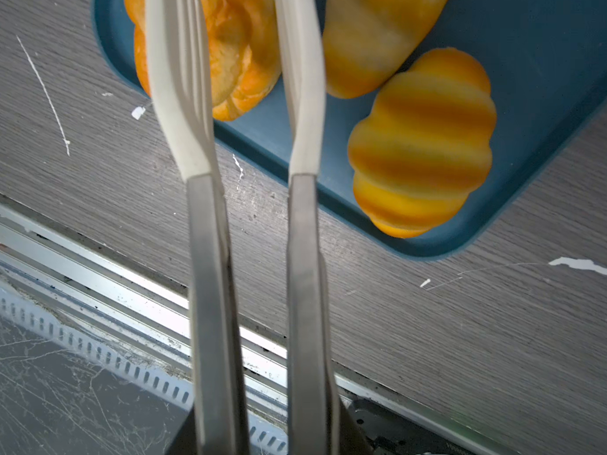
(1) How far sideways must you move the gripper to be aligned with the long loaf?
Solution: right: 5.1 centimeters
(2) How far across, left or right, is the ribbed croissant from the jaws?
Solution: right: 7.1 centimeters
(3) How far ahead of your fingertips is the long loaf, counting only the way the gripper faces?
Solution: 9.0 centimeters
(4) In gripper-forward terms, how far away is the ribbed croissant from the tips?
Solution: 7.4 centimeters
